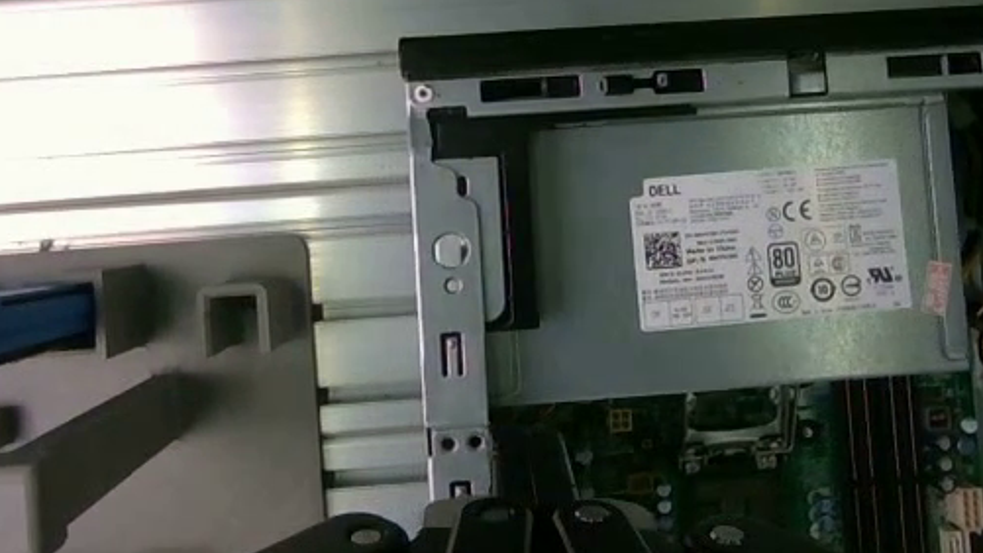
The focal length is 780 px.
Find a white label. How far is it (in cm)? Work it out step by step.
Pixel: (772, 244)
Opposite edges: (634, 256), (903, 232)
Apparent span = sqrt((903 - 634)^2 + (256 - 232)^2) = 270 px
Real span ≈ 7.8 cm
Depth = focal length * real span / apparent span = 780 * 7.8 / 270 = 22.5 cm
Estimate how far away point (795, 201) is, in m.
0.219
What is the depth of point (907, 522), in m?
0.350
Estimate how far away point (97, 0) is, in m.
0.379
